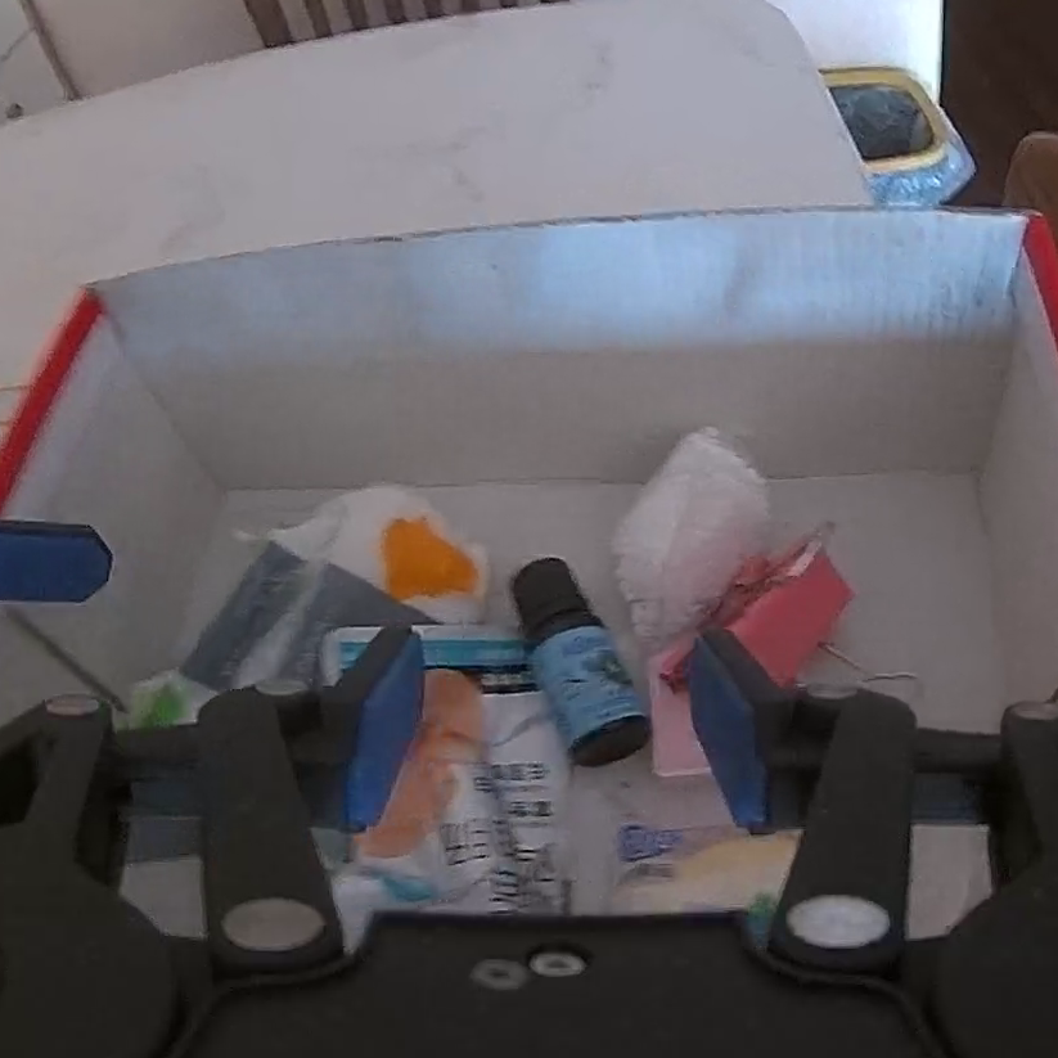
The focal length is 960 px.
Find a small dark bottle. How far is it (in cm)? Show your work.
Pixel: (576, 663)
Edge pixels: (536, 677), (612, 645)
Span in pixels = sqrt((612 - 536)^2 + (677 - 645)^2) = 82 px
Actual span: about 2.2 cm
Distance from the camera = focal length * actual span / span in pixels = 960 * 2.2 / 82 = 25.8 cm
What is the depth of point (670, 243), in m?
0.23
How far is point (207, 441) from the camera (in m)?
0.31
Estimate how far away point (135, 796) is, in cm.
7.8
